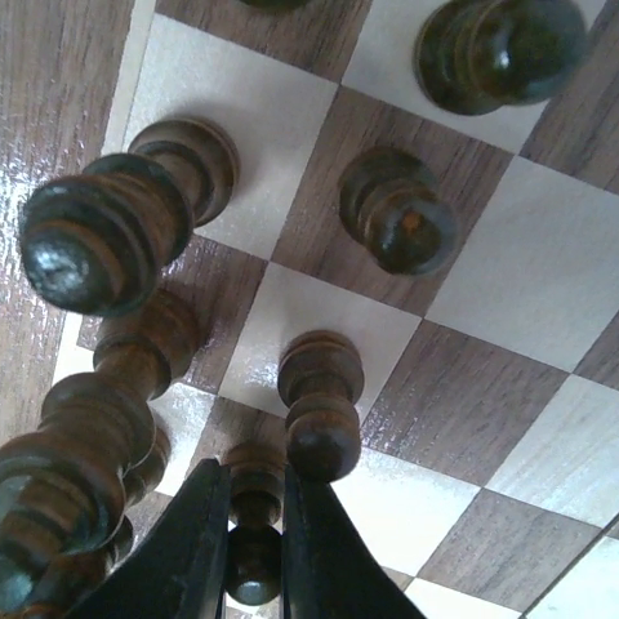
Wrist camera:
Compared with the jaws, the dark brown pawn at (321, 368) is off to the right.
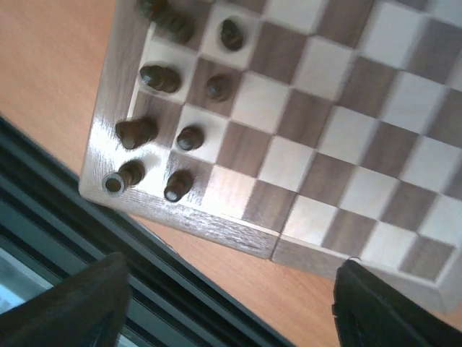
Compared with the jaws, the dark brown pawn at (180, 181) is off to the left.
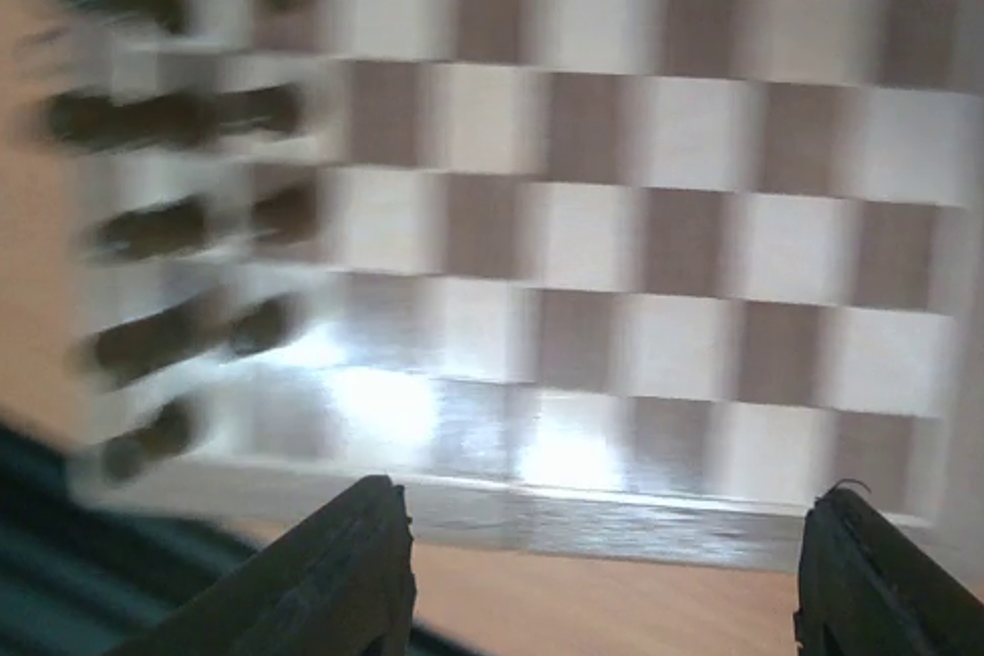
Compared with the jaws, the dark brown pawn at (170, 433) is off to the left.
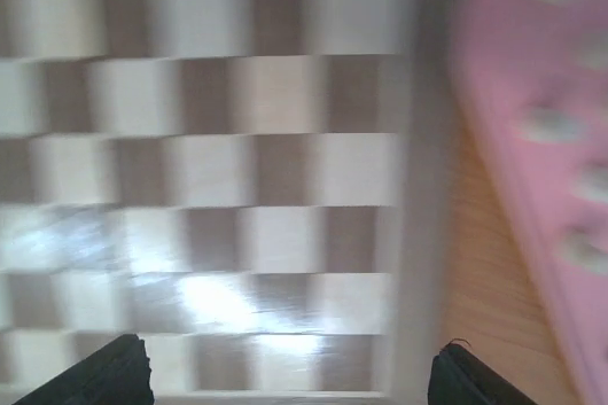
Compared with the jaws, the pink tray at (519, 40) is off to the right.
